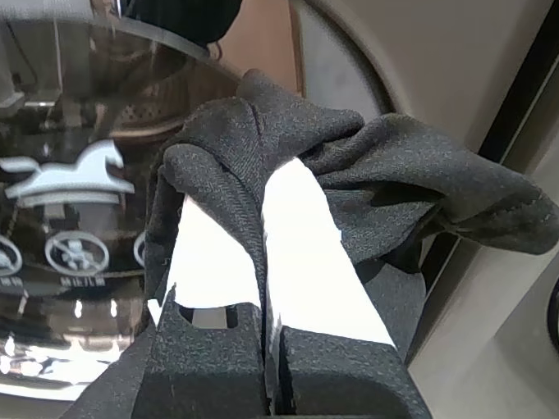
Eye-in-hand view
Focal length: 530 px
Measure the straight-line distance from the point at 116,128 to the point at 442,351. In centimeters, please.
Measured in 3D, the distance from the point at 116,128 to the point at 442,351 is 47.6 cm.
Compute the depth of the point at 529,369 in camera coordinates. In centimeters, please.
The camera's distance to the point at 529,369 comes out to 66.4 cm.
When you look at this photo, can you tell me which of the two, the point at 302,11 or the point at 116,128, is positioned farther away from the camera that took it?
Comparing the point at 302,11 with the point at 116,128, the object at greater depth is the point at 116,128.
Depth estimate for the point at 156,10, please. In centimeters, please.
In this image, the depth of the point at 156,10 is roughly 29.2 cm.
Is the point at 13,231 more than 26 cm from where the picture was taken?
Yes
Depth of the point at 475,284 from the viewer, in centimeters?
The point at 475,284 appears at a camera distance of 56.4 cm.
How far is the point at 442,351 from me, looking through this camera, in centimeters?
Looking through the camera, the point at 442,351 is about 65.7 cm away.
